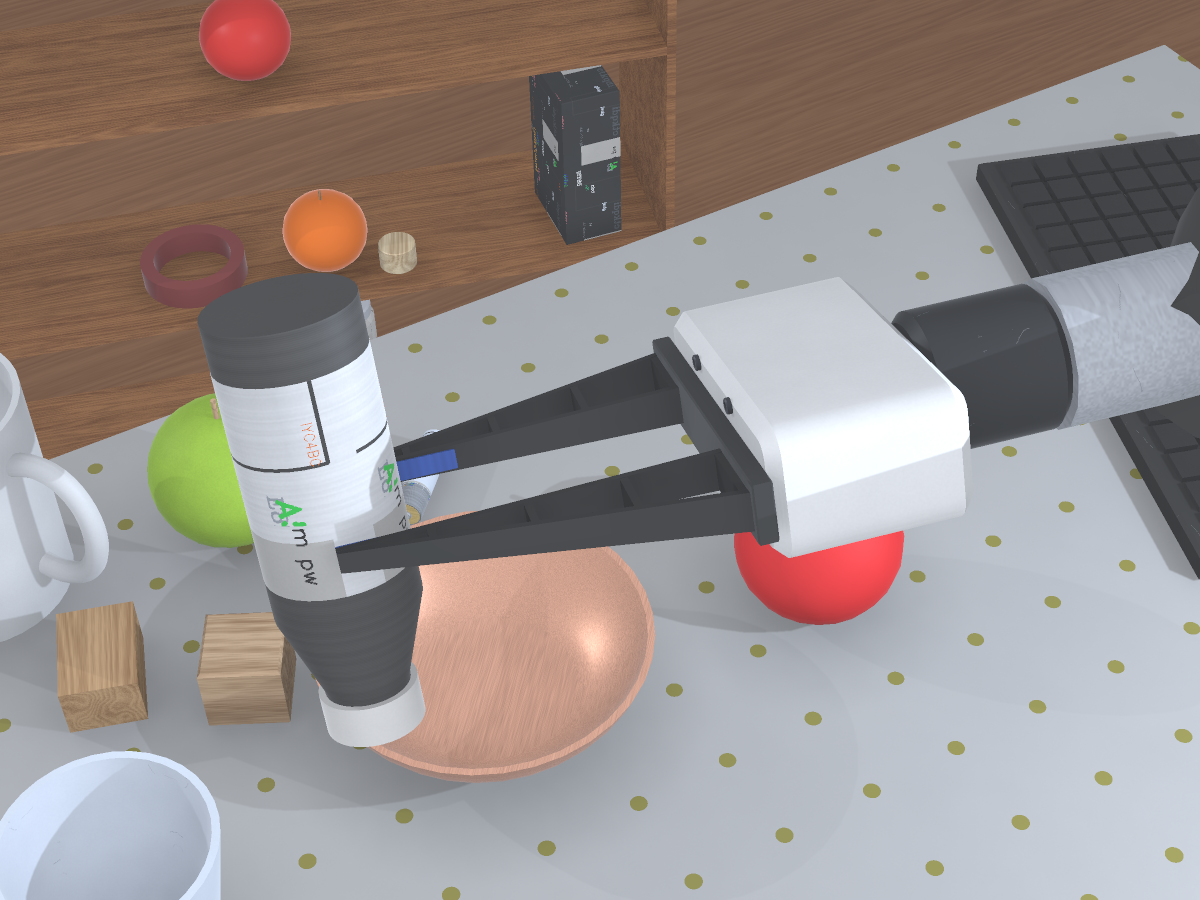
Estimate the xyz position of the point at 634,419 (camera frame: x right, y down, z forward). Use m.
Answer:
(0.010, -0.009, 0.590)

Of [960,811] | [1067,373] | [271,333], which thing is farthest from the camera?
[960,811]

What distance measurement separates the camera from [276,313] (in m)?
0.520

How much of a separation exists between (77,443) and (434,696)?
1380 millimetres

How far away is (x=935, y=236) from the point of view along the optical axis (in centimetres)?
103.8

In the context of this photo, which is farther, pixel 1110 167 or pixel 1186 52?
pixel 1186 52

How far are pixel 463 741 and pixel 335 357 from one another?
1.048ft

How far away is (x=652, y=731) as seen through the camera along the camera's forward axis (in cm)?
80.8

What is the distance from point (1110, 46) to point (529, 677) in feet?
6.713

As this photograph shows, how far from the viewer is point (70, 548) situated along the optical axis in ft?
2.881

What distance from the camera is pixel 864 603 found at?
817 mm

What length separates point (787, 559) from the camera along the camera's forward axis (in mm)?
806

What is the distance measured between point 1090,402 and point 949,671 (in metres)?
0.280

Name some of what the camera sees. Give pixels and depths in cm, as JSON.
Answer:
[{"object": "mug", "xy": [37, 520], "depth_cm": 83.1}, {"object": "bowl", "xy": [523, 661], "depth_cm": 83.0}]

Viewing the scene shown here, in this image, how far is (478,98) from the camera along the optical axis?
8.421 ft

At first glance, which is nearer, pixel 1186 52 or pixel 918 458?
pixel 918 458

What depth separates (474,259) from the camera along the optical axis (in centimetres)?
194.7

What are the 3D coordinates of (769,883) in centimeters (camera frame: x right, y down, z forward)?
(6.6, 16.9, 75.5)
